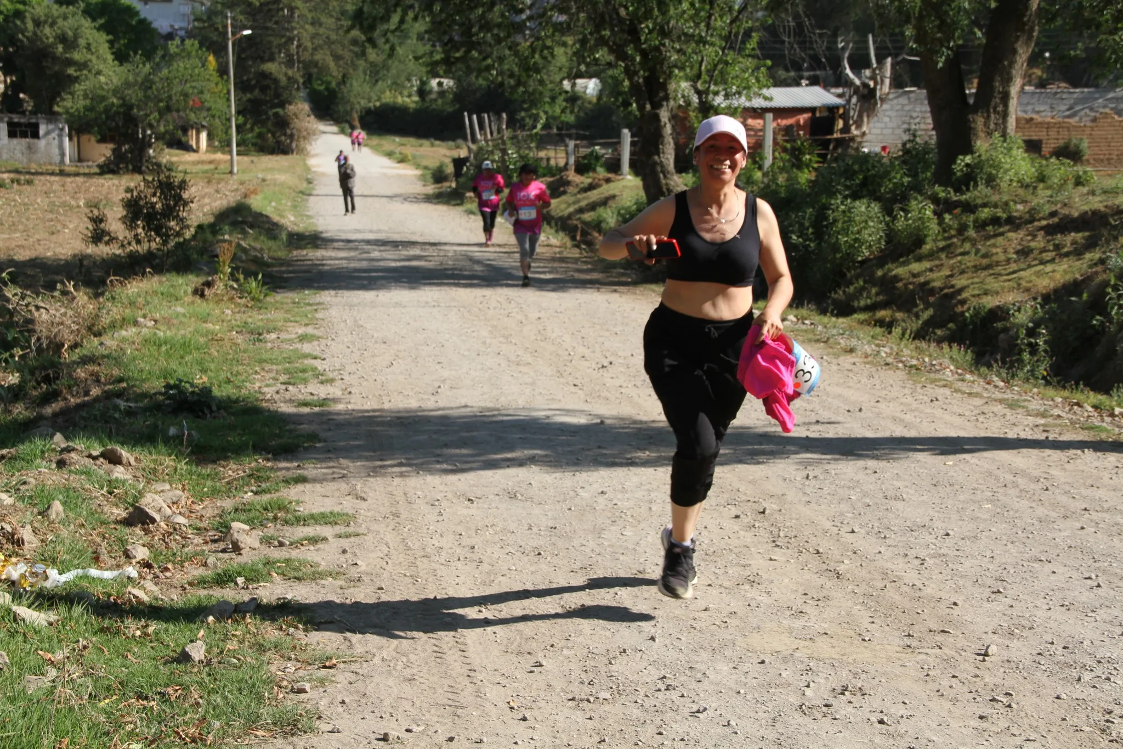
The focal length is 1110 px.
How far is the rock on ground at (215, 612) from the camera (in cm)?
478.5
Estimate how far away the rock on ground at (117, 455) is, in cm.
691.8
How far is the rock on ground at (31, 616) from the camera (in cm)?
449.6
